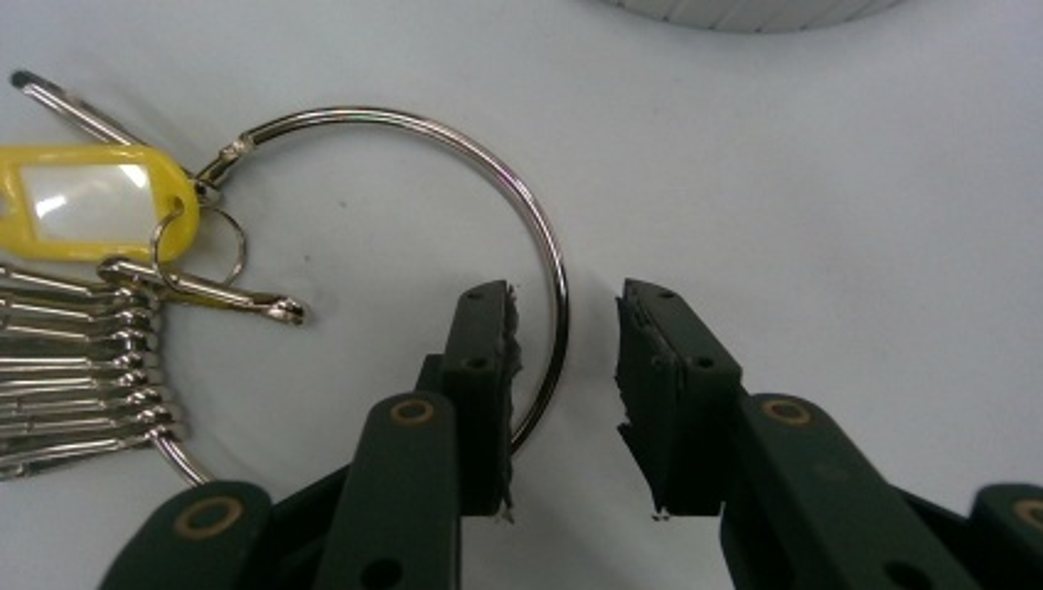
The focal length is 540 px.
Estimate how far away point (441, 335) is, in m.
0.11
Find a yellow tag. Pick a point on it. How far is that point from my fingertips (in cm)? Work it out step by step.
Where the fingertips would meet: at (562, 325), depth ≈ 11.2 cm
Yellow tag: at (89, 195), depth ≈ 10.0 cm
Ahead = object depth - fingertip depth = 10.0 - 11.2 = -1.2 cm
Right of the fingertips ≈ -9.0 cm
Down from the fingertips ≈ -2.5 cm
Total distance = √(ahead² + right² + down²) = √((-1.2)² + (-9.0)² + (-2.5)²) = 9.4 cm
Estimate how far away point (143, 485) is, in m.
0.11
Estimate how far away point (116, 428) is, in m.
0.10
